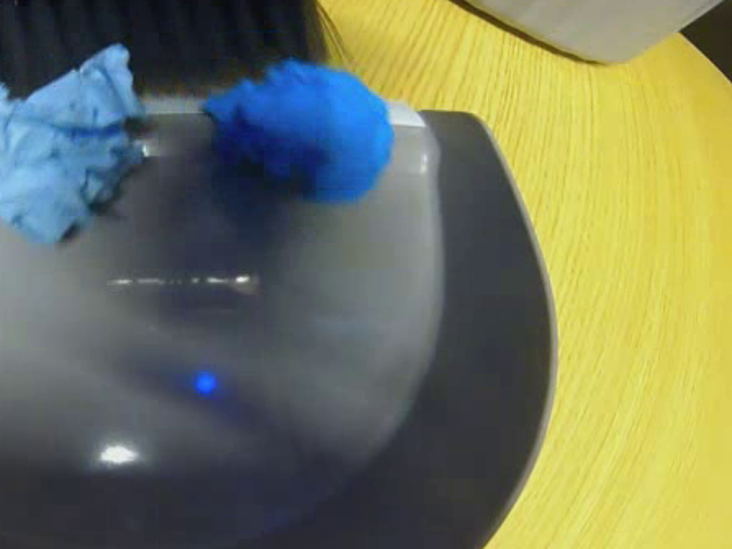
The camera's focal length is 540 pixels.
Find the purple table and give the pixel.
I can't find the purple table in this picture.
For this photo, is the spot at (384,290) or the dustpan located at (123,426) closer to the camera?
I'd say the dustpan located at (123,426).
